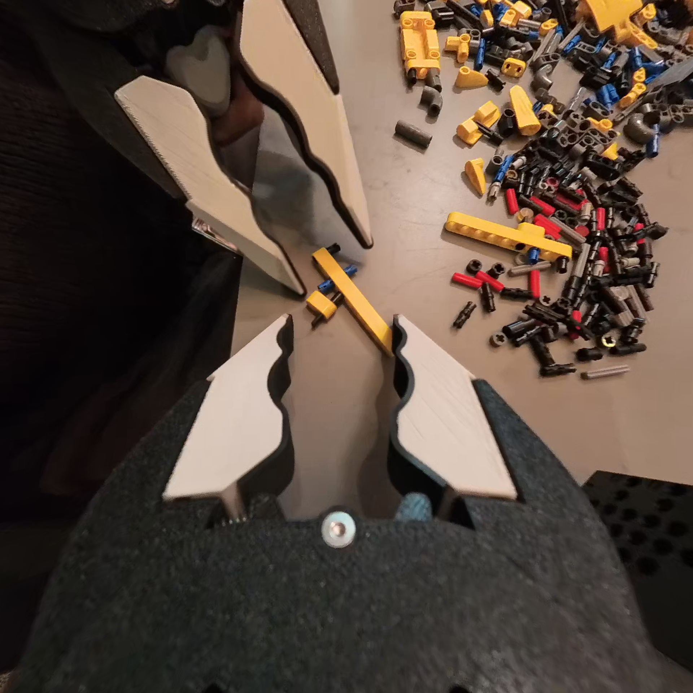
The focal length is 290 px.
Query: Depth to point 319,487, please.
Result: Depth: 13.4 cm.
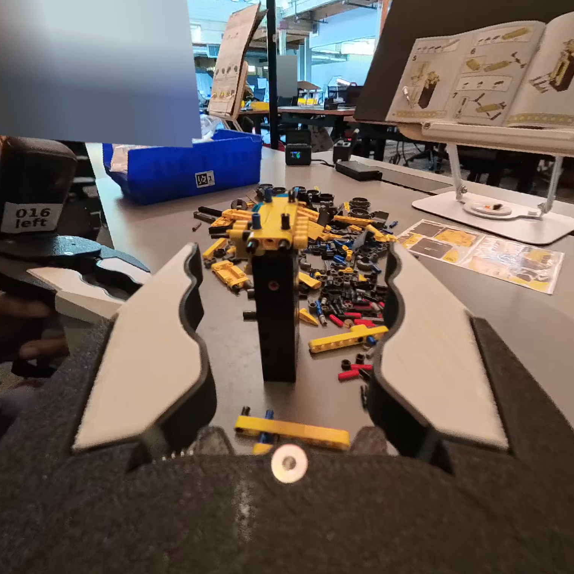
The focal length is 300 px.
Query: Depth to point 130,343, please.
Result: Depth: 8.3 cm.
